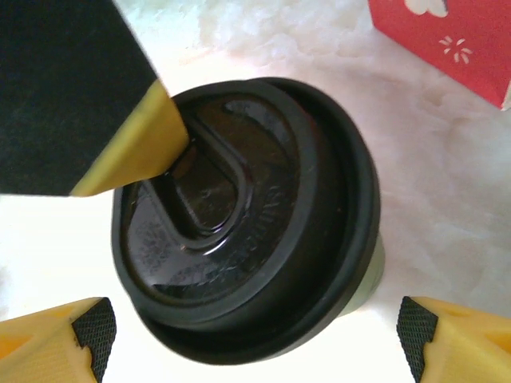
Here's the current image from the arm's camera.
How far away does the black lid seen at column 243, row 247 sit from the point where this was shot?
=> Around 8 cm
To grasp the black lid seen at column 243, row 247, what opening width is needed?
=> Around 7 cm
